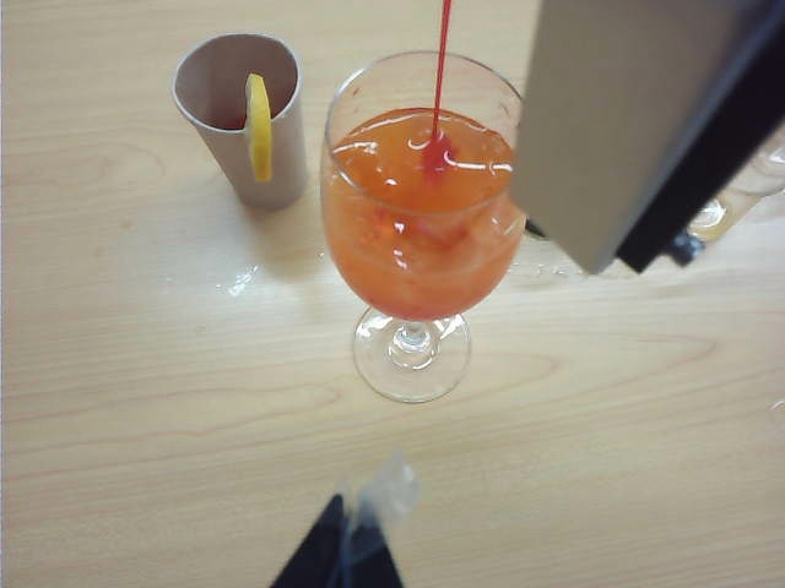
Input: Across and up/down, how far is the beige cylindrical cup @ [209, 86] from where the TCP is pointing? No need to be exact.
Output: left by 113 millimetres and up by 25 millimetres
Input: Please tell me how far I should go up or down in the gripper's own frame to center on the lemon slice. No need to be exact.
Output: up by 28 millimetres
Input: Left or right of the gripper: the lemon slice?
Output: left
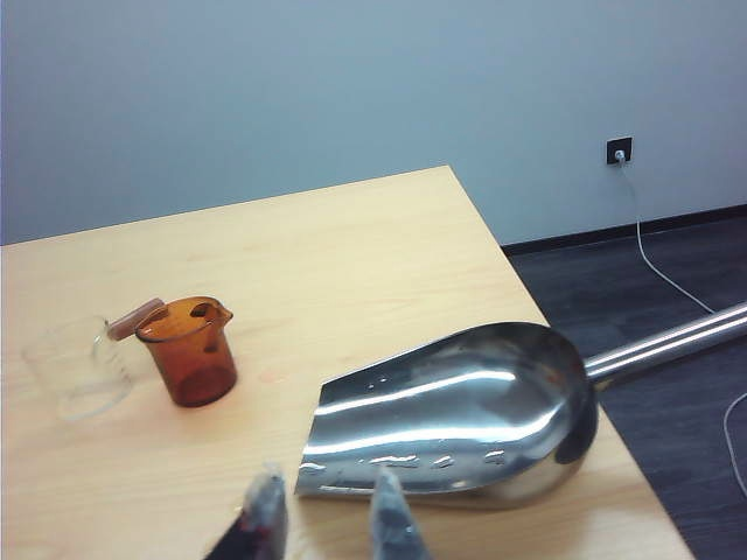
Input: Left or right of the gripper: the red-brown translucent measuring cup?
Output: left
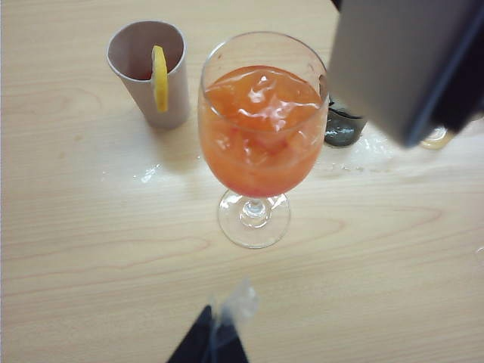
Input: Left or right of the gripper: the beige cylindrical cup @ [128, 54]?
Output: left
